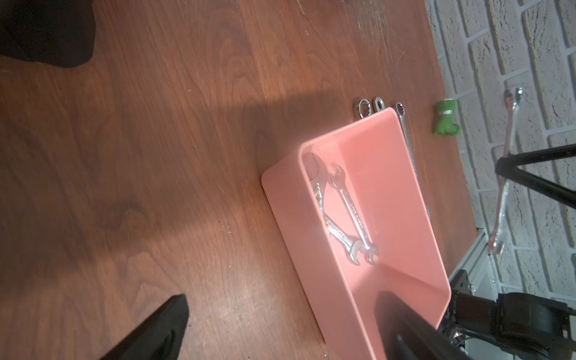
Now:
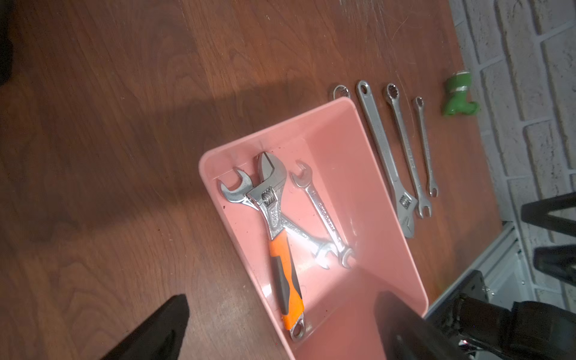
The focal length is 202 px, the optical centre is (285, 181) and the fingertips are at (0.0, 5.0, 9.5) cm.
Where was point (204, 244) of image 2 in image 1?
[257, 237]
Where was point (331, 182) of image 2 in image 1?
[359, 185]
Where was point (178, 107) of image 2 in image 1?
[236, 105]
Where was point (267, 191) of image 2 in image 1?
[315, 189]
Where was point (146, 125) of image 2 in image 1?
[209, 118]
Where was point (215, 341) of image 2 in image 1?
[267, 335]
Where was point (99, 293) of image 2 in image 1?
[164, 284]
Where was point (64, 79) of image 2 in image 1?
[138, 66]
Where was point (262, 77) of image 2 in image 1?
[303, 85]
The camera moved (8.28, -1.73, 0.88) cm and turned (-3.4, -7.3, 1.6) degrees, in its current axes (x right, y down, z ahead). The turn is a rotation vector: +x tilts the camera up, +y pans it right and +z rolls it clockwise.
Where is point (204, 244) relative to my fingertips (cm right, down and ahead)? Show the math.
Match in image 1: (257, 237)
Lens distortion: small
Corrected for the turn = (257, 237) rotated by (3.4, 7.3, -1.6) degrees = (285, 224)
Shift in x = 285 - 204 = 81 px
Pixels from centre = 285 - 285 = 0 px
Depth = (focal length * move right - pixels from centre * move ahead) / shift = (202 * 8.28 - 0 * 0.88) / 81 = (1672.56 - 0) / 81 = 1672.56 / 81 = 20.6 cm
Right of the camera ≈ -8.2 cm
Down from the camera ≈ 5.9 cm
Offset = (right, down, depth) - fingertips = (-8.2, 5.9, 20.6) - (0.0, 5.0, 9.5) = (-8.2, 0.9, 11.1) cm
If I closed now, would that point be between the fingertips? no
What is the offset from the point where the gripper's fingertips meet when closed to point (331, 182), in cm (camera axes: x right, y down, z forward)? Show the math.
Match in image 1: (359, 185)
Lens distortion: small
Corrected for the turn = (359, 185) rotated by (3.4, 7.3, -1.6) degrees = (390, 170)
Shift in x = 390 - 331 = 59 px
Pixels from centre = 390 - 285 = 105 px
Depth = (focal length * move right - pixels from centre * move ahead) / shift = (202 * 8.28 - 105 * 0.88) / 59 = (1672.56 - 92.4) / 59 = 1580.16 / 59 = 26.8 cm
Right of the camera = (x - centre x) * depth / focal length = (331 - 285) * 26.8 / 202 = 6.1 cm
Down from the camera = (y - centre y) * depth / focal length = (182 - 181) * 26.8 / 202 = 0.1 cm
Offset = (right, down, depth) - fingertips = (6.1, 0.1, 26.8) - (0.0, 5.0, 9.5) = (6.1, -4.9, 17.3) cm
If I closed now, would that point be between the fingertips? no
